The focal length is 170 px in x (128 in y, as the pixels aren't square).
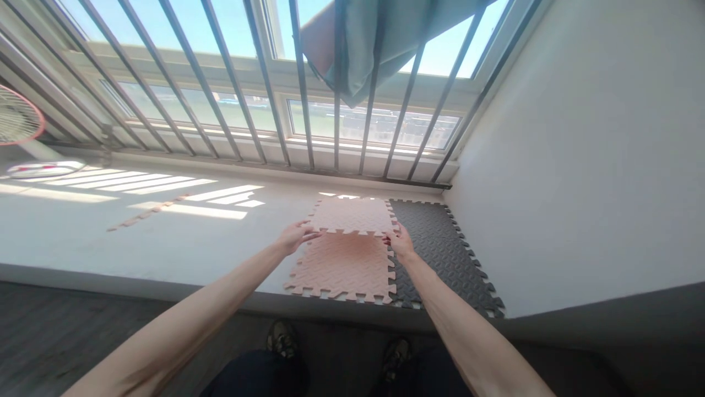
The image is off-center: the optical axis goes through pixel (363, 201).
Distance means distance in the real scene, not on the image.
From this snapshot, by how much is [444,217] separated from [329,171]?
2.046ft

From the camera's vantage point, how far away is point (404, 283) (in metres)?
0.49

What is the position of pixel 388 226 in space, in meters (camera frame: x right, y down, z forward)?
(0.082, 0.105, 0.549)

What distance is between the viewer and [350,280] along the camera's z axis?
1.574 ft

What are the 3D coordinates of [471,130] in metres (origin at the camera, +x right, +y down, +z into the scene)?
(0.476, -0.413, 0.748)

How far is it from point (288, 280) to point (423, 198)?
2.437ft

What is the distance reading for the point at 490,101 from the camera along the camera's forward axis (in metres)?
0.66

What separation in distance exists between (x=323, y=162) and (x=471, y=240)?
771 millimetres

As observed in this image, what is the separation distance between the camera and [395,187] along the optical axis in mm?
991

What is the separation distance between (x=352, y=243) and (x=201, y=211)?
0.64m

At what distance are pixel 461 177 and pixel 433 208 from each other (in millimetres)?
226

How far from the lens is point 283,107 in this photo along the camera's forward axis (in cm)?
78.1

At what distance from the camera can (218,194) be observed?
810mm

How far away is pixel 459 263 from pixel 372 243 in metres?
0.30

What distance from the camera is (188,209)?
689 millimetres

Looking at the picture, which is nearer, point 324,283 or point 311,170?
point 324,283

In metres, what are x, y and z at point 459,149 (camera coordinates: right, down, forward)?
(0.461, -0.331, 0.820)

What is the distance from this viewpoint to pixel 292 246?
0.40 meters

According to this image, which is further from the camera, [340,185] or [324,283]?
[340,185]

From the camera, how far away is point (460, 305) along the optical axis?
0.921 feet

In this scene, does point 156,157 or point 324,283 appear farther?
point 156,157
